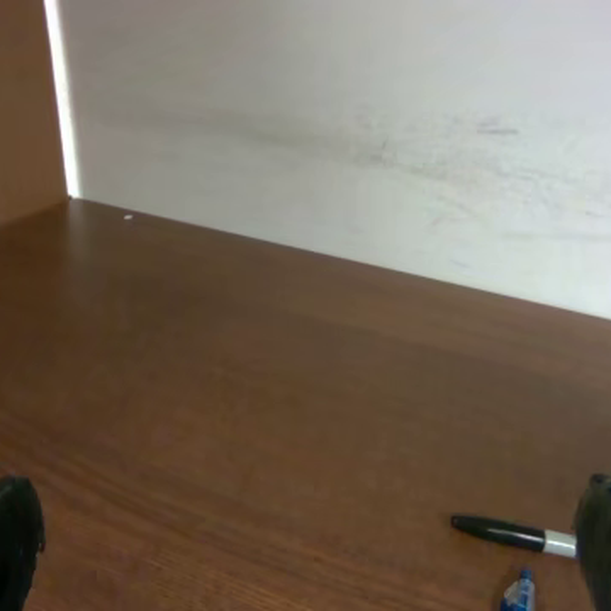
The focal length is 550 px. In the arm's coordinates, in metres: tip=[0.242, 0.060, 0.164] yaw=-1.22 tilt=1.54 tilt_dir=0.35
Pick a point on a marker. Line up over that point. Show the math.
Marker: pixel (549, 542)
Spot straight below the gripper: below the picture
Gap right in the picture ≈ 0.152 m
Gap up in the picture ≈ 0.140 m
Picture right, in the arm's axes = (cos(yaw), sin(yaw)) = (cos(-1.22), sin(-1.22)) = (0.344, -0.939)
Picture up, in the arm's axes = (-sin(yaw), cos(yaw)) = (0.939, 0.344)
Move = gap right · picture right + gap up · picture up = 0.152 · (0.344, -0.939) + 0.140 · (0.939, 0.344) = (0.184, -0.095) m
New position = tip + move = (0.242, 0.060) + (0.184, -0.095) = (0.426, -0.035) m
Distance to move = √(0.184² + (-0.095)²) = 0.207 m
Lined up already (within 0.02 m)? 0.207 ≥ 0.02, so no
